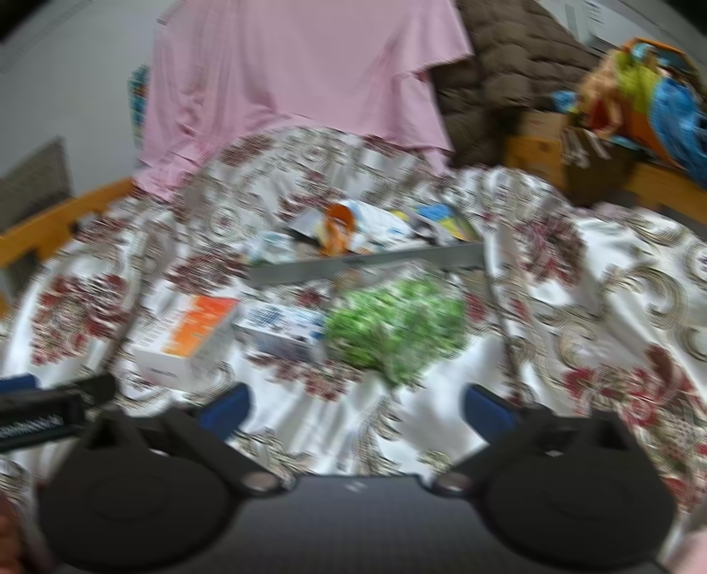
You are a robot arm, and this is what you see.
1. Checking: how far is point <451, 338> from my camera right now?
about 292 mm
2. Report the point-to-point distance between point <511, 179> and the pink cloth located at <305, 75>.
about 872 mm
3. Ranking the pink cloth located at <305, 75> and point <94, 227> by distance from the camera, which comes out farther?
the pink cloth located at <305, 75>
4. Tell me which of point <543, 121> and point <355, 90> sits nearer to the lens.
point <543, 121>
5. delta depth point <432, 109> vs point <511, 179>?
about 238 mm
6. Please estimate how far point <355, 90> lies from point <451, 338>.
about 1094 mm
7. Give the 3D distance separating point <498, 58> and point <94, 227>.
about 1012 mm
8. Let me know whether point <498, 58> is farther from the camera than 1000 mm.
no
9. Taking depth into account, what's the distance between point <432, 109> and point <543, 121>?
about 322 mm
